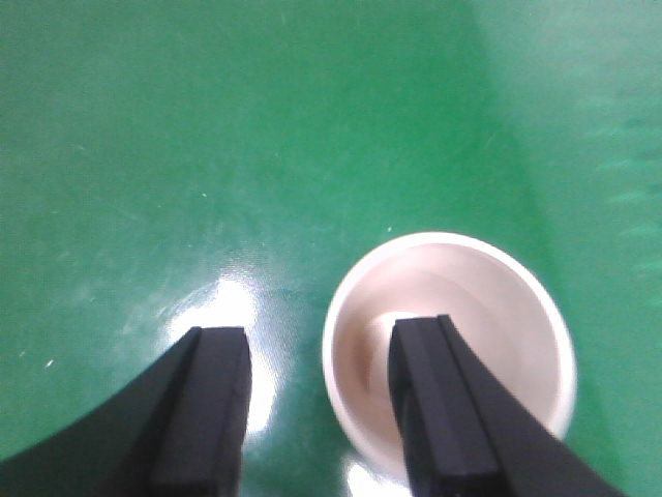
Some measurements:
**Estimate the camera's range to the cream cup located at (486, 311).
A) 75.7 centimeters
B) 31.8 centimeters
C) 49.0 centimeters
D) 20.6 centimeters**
D) 20.6 centimeters

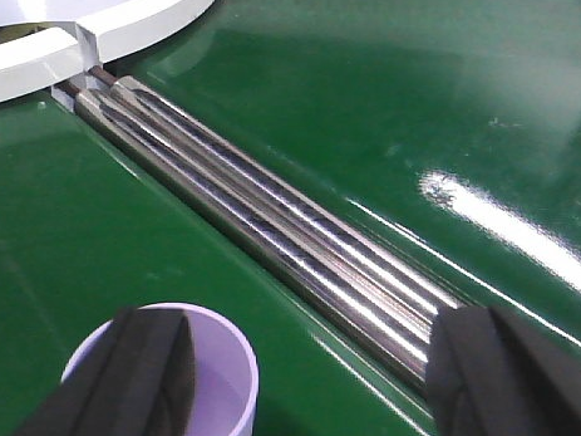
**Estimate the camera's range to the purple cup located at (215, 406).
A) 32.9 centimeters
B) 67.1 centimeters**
A) 32.9 centimeters

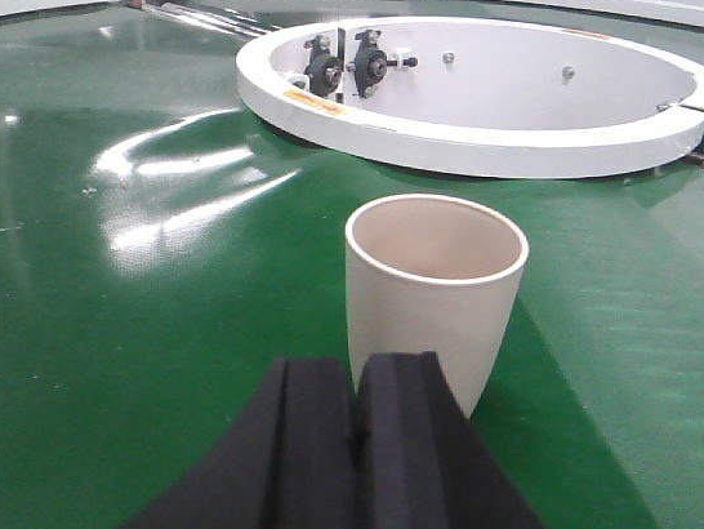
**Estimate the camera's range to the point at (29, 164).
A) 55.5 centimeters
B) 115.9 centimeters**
A) 55.5 centimeters

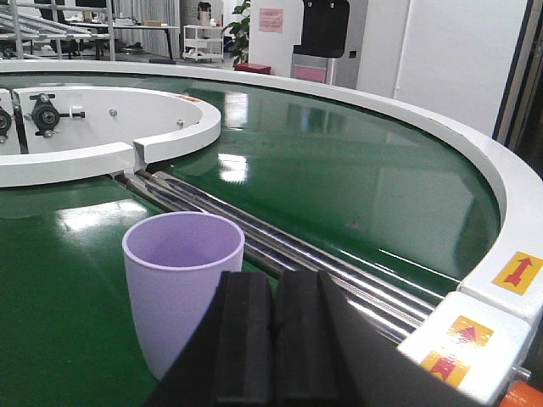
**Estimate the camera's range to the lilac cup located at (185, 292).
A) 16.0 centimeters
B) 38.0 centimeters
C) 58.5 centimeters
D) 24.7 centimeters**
D) 24.7 centimeters

